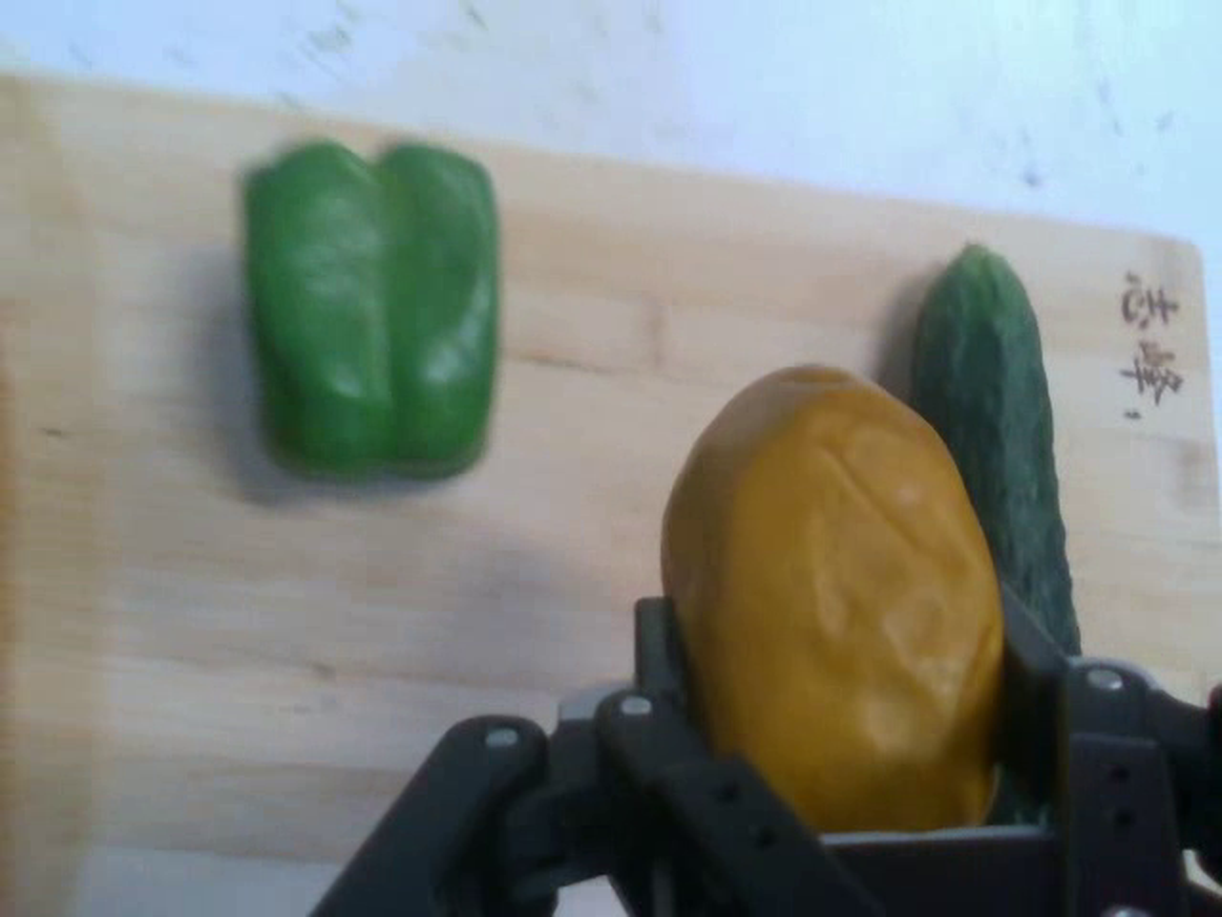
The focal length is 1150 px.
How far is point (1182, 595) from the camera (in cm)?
35.7
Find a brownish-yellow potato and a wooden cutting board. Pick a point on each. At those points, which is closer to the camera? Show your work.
Brownish-yellow potato: pixel (835, 593), depth: about 15.0 cm
Wooden cutting board: pixel (172, 633), depth: about 31.0 cm
Comparison: 15.0 < 31.0
Closer to the camera: brownish-yellow potato
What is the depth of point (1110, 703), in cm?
13.1
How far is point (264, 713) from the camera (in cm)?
30.9
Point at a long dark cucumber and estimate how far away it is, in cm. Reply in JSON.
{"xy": [993, 438], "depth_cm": 31.7}
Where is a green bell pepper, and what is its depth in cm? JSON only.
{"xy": [379, 308], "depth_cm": 28.3}
